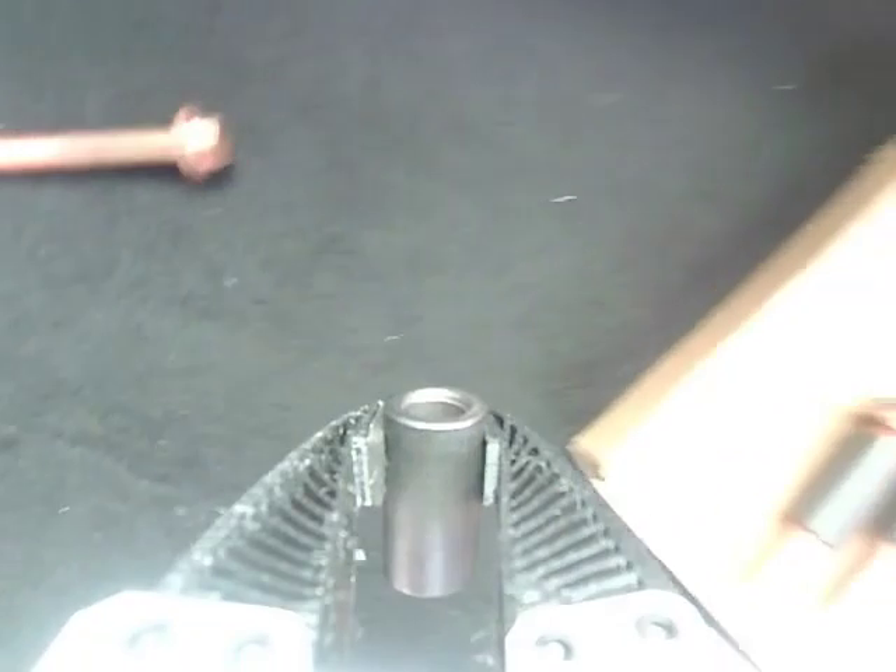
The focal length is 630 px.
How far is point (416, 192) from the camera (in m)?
0.21
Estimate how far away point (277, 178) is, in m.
0.21
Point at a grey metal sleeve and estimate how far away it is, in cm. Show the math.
Location: (430, 504)
Endpoints: (440, 597), (442, 388)
Span in the image = √((442 - 440)² + (597 - 388)²) = 209 px
Physical span ≈ 4.2 cm
Depth = focal length · physical span / span in the image = 630 · 4.2 / 209 = 12.7 cm
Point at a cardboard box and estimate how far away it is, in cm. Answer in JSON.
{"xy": [728, 352], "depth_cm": 20.3}
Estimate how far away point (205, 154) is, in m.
0.20
